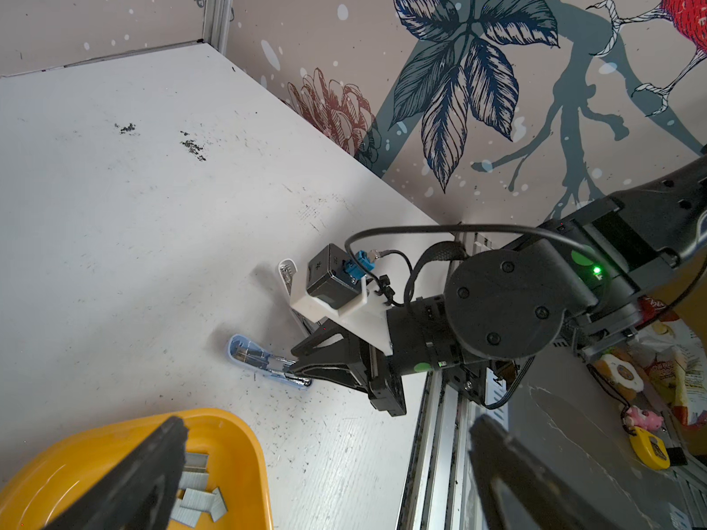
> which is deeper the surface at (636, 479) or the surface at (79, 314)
I'd go with the surface at (636, 479).
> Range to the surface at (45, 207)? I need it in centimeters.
Its depth is about 30.5 centimeters.
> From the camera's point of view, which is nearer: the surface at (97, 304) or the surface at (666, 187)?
Pretty sure it's the surface at (666, 187).
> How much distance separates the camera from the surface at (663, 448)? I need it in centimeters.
Depth: 59.0 centimeters.
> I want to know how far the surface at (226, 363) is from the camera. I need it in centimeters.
The depth is 31.9 centimeters.
